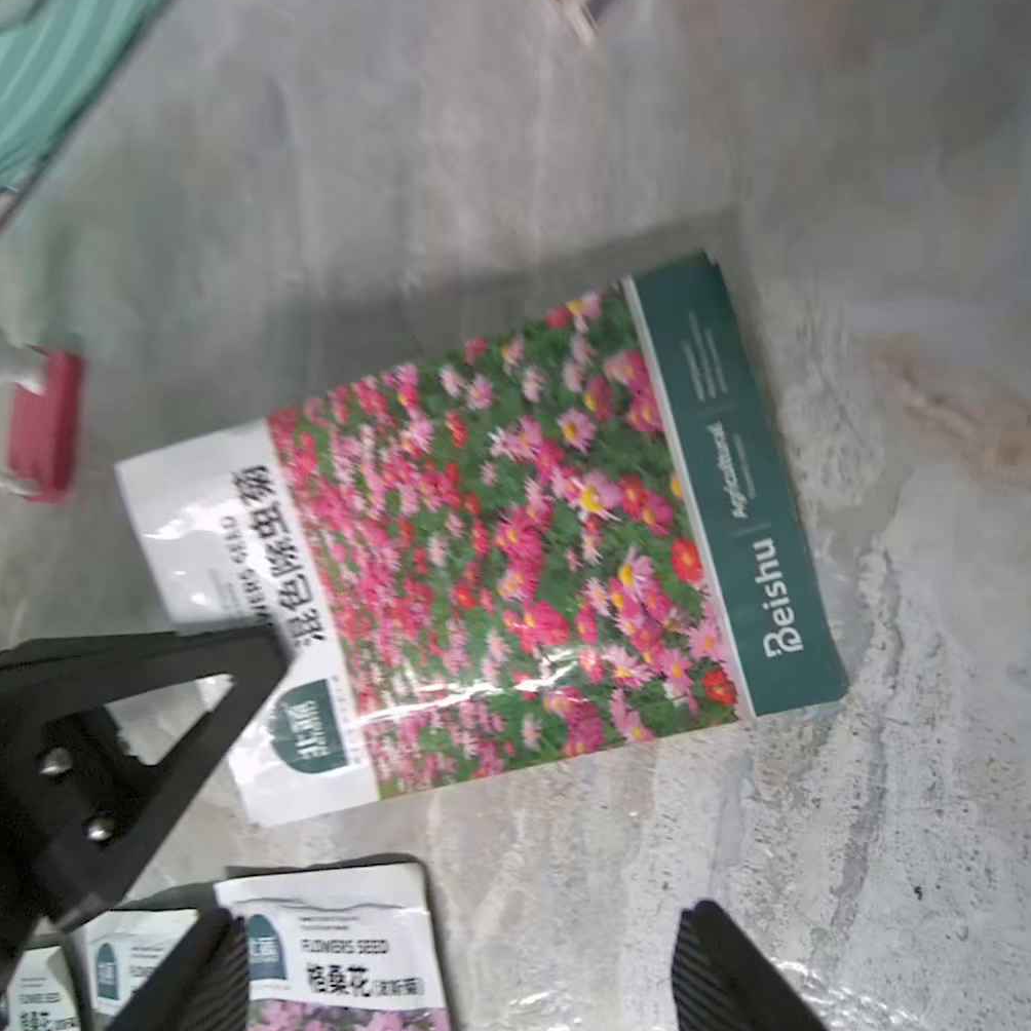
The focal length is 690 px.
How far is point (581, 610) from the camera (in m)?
0.18
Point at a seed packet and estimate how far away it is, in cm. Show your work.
Position in the image: (511, 535)
Edges: (291, 645), (786, 468)
Size in the image = √((786 − 291)² + (645 − 468)²) = 526 px
Physical size ≈ 14.1 cm
Depth = focal length × physical size ÷ size in the image = 690 × 14.1 ÷ 526 = 18.5 cm
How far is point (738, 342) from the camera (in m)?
0.17
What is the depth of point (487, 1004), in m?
0.22
